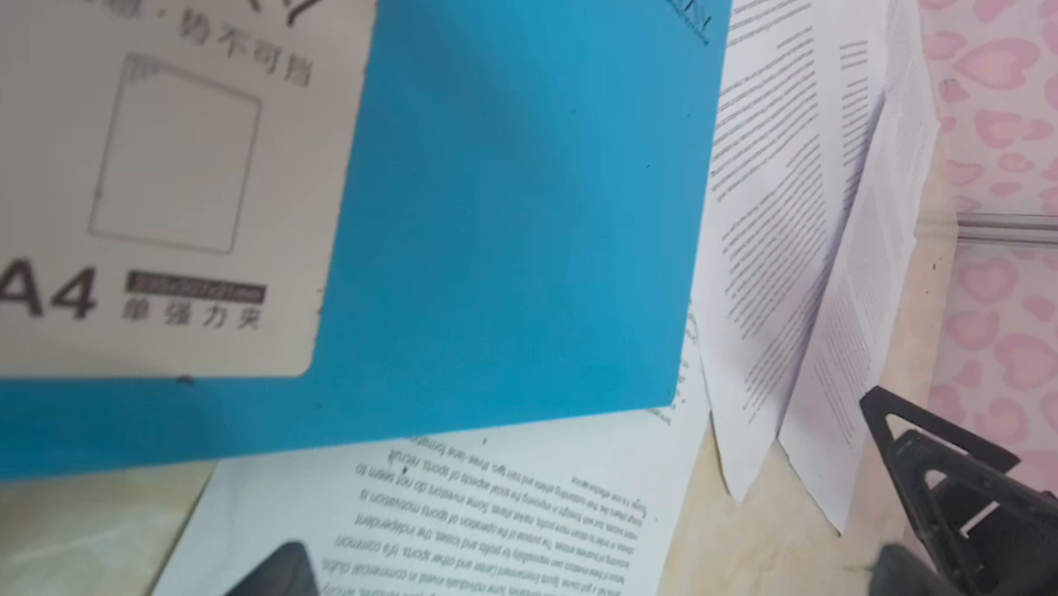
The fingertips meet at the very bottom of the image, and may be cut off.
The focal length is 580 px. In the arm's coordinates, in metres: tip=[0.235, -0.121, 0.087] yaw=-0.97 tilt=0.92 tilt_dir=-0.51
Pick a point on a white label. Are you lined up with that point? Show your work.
White label: pixel (140, 90)
Spot straight below the gripper: (344, 446)
Gap right in the picture ≈ -0.040 m
Gap up in the picture ≈ 0.075 m
Picture right, in the arm's axes = (cos(yaw), sin(yaw)) = (cos(-0.97), sin(-0.97)) = (0.565, -0.825)
Picture up, in the arm's axes = (-sin(yaw), cos(yaw)) = (0.825, 0.565)
Move = gap right × picture right + gap up × picture up = -0.040 × (0.565, -0.825) + 0.075 × (0.825, 0.565) = (0.039, 0.075) m
Target = tip + move = (0.235, -0.121) + (0.039, 0.075) = (0.274, -0.046) m
Length of the move = √(0.039² + 0.075²) = 0.085 m
Lined up (within 0.02 m)? 0.085 ≥ 0.02, so no
